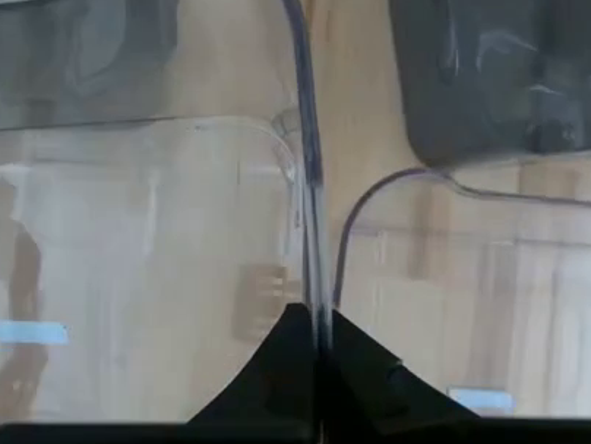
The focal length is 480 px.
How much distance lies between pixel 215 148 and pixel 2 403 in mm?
173

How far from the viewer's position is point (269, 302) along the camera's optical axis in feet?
0.828

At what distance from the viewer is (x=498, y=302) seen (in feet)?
0.917

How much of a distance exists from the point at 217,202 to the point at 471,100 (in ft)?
0.526

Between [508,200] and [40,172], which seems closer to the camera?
[40,172]

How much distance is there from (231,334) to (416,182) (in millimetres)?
134

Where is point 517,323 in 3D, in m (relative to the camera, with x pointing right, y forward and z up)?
(0.129, 0.281, -0.059)

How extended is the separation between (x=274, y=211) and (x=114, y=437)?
0.741 ft

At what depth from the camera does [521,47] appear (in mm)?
295

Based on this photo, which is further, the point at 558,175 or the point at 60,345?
the point at 558,175

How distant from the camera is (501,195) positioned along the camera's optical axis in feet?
0.935

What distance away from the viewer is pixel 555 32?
0.986ft

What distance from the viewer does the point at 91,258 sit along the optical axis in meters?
0.244

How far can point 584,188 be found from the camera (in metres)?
0.297

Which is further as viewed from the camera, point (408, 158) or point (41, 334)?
point (408, 158)

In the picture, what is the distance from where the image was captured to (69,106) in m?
0.249

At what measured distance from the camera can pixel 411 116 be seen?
10.85 inches

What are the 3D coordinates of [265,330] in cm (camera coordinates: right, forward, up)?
(-1.6, 25.1, -5.8)

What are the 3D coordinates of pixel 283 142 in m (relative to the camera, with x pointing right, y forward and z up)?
(-0.007, 0.262, 0.043)

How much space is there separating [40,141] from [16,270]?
0.229 ft

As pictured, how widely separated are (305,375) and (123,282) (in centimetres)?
19.7
